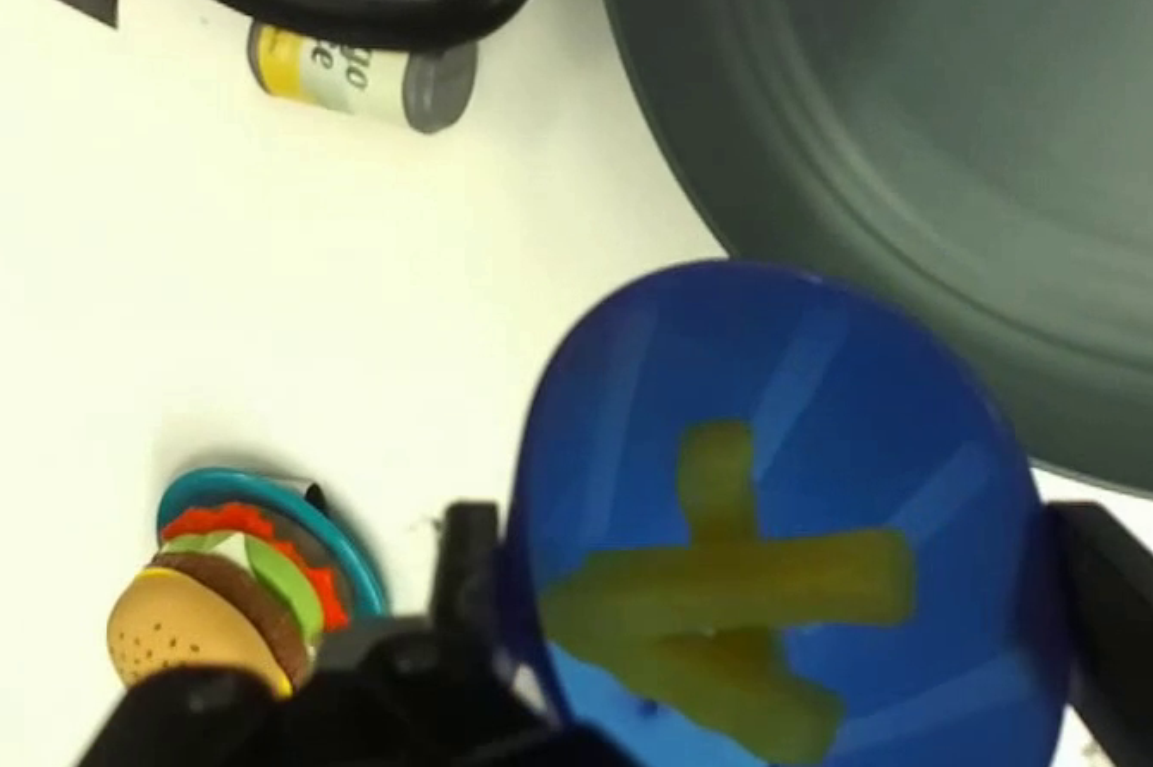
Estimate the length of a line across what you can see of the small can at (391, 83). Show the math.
Actual size ≈ 5.6 cm
Endpoints: (252, 69), (471, 91)
Size in pixels = √((471 - 252)² + (91 - 69)²) = 220 px
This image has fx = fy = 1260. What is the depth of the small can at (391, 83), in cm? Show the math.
Depth = focal length · actual size / size in pixels = 1260 · 5.6 / 220 = 32.1 cm
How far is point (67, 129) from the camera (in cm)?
39.4
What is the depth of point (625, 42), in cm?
26.5
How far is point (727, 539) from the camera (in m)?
0.162
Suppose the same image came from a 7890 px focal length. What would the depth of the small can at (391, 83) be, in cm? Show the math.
Depth = focal length · actual size / size in pixels = 7890 · 5.6 / 220 = 200.8 cm
